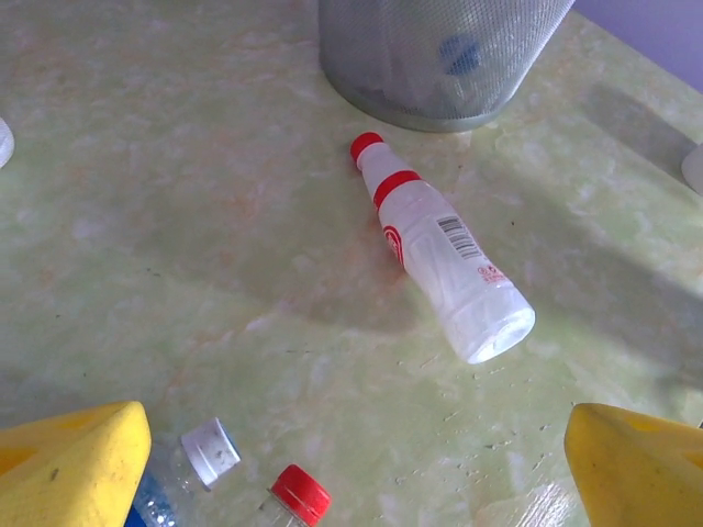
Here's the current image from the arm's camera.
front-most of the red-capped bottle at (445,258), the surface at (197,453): The surface at (197,453).
